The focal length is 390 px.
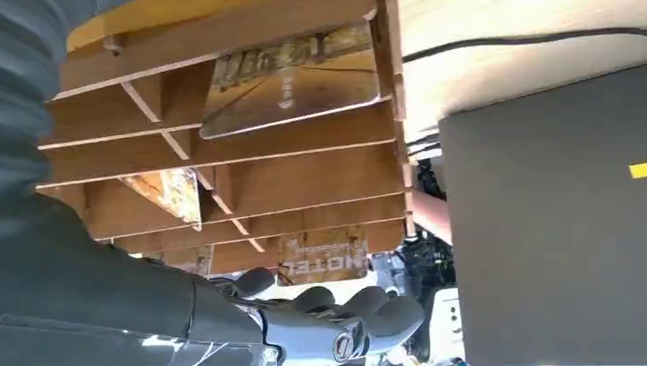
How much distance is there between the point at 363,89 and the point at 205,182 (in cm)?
12.0

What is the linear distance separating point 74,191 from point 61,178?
0.049 metres

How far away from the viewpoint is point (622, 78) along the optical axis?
0.360m

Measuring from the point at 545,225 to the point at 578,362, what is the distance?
0.107m

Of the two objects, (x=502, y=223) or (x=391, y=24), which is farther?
(x=502, y=223)

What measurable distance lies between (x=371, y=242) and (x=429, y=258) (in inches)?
76.70

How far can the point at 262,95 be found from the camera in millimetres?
128

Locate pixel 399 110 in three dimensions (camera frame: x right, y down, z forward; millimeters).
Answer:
(33, -31, 172)

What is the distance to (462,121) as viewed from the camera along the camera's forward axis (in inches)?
16.35

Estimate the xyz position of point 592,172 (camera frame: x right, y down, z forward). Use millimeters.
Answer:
(227, -9, 333)

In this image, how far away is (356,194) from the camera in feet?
0.770

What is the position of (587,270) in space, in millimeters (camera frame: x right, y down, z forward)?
(203, 67, 300)

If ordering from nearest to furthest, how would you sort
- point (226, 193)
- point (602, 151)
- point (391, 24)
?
point (391, 24) → point (226, 193) → point (602, 151)

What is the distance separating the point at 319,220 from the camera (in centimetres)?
26.1

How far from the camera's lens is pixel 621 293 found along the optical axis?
28.3 centimetres

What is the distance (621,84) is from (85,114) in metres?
0.423

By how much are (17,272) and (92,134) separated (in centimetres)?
12.3

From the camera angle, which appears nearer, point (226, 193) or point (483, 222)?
point (226, 193)

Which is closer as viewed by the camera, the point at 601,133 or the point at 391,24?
the point at 391,24

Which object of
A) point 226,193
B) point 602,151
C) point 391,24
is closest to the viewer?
point 391,24

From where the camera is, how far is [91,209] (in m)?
0.263

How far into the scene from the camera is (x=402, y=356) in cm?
197.9

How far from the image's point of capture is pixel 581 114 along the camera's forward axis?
361mm
